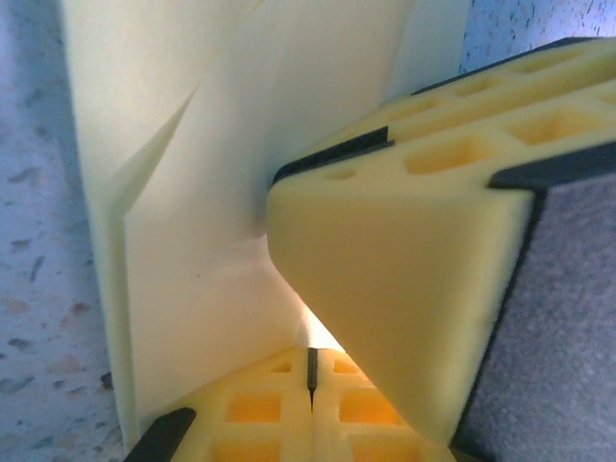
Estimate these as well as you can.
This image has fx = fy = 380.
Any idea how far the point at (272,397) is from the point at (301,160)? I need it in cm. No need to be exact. around 4 cm
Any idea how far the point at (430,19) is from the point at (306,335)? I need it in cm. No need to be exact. around 8 cm
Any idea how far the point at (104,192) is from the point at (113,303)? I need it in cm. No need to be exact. around 2 cm
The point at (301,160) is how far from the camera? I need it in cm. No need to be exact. around 7 cm
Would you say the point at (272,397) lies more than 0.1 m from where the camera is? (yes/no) no
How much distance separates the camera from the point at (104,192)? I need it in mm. around 51 mm
